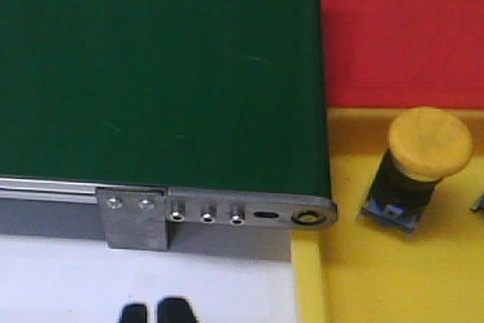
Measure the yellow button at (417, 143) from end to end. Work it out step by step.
Actual span: about 3.7 cm
Edges: (389, 143), (471, 143)
Span in the image = 471 - 389 = 82 px
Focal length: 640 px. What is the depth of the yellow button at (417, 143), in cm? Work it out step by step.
Depth = focal length * actual span / span in the image = 640 * 3.7 / 82 = 28.9 cm
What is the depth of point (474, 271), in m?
0.35
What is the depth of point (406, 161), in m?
0.30
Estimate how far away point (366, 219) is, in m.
0.36
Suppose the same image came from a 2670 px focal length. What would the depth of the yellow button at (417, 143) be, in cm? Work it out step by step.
Depth = focal length * actual span / span in the image = 2670 * 3.7 / 82 = 120.5 cm
